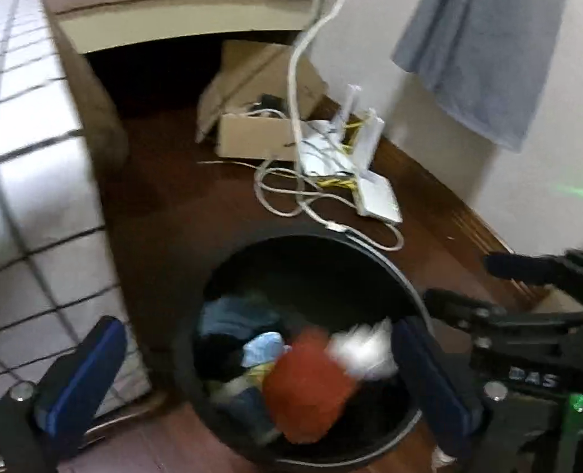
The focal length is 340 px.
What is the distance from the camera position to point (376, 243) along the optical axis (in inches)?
27.79

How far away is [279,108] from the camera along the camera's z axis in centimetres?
90.6

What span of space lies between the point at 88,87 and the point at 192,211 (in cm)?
55.8

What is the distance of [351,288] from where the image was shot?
0.395 m

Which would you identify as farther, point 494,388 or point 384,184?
point 384,184

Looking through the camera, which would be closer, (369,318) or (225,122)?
(369,318)

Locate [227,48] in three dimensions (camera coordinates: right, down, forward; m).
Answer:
(-0.164, -0.511, 0.813)

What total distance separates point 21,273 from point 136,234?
1.719ft

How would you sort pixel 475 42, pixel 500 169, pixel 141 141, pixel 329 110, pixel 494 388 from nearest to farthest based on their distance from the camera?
pixel 494 388 → pixel 475 42 → pixel 500 169 → pixel 141 141 → pixel 329 110

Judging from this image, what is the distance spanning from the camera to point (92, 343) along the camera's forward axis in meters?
0.084

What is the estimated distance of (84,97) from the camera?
3.92 inches

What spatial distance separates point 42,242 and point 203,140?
30.27 inches

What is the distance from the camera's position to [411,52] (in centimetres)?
54.2

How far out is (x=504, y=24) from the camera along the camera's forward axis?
384 mm

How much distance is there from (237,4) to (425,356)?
2.699 ft

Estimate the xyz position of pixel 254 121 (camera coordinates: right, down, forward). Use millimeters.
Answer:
(-80, -253, 721)

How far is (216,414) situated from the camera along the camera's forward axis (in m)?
0.215

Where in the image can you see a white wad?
[364, 351]
